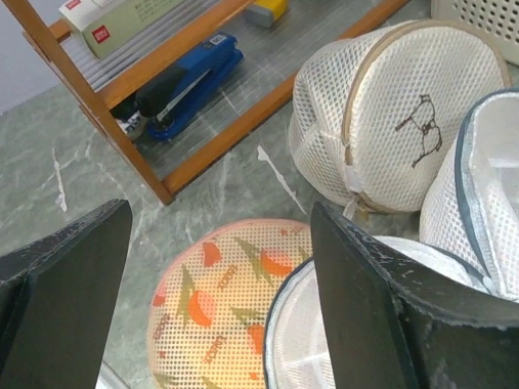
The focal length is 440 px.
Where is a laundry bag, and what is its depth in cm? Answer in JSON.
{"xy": [388, 86], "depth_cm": 32.9}
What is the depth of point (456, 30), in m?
0.34
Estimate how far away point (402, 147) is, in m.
0.34
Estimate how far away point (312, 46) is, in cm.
55.3
